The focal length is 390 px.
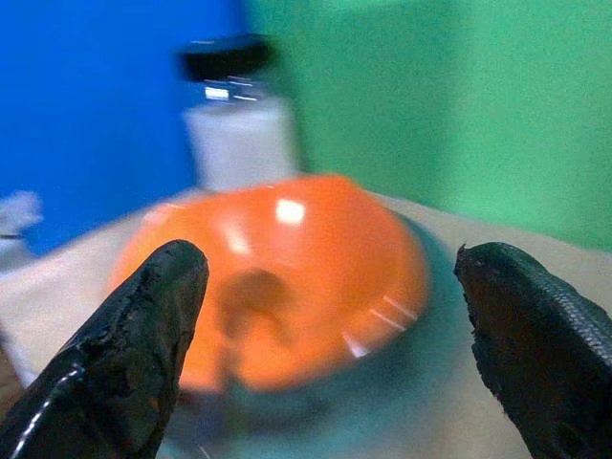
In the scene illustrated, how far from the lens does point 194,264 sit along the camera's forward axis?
90 mm

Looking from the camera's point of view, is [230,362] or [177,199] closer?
[230,362]

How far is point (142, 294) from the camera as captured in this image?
7.1 centimetres

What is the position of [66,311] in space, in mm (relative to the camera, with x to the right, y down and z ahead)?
(-181, 65, 292)

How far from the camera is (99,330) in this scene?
6.3 cm

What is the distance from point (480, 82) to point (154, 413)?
0.285m

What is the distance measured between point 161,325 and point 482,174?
0.285 meters

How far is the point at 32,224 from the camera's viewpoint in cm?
37.0

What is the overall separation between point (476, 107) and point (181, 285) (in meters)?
0.268

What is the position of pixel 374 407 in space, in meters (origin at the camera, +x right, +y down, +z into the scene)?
(0.033, 0.090, 0.191)

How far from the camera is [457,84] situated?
0.283 m

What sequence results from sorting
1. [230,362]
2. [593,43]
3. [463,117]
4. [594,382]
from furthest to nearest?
[463,117], [593,43], [230,362], [594,382]

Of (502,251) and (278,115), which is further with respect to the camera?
(278,115)

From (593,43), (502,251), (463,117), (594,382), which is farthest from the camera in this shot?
(463,117)

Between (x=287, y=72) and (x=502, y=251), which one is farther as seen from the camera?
(x=287, y=72)

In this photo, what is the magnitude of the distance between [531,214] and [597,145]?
0.064 m

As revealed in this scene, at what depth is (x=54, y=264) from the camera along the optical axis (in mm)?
355

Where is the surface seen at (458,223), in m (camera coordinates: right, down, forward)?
(0.124, -0.002, 0.319)

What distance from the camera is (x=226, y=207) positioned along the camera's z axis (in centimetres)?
28.9

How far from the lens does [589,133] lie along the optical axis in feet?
0.790

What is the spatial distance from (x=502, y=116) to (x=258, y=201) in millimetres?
183

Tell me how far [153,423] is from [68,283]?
30.7cm

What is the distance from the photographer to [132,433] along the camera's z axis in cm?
6.4
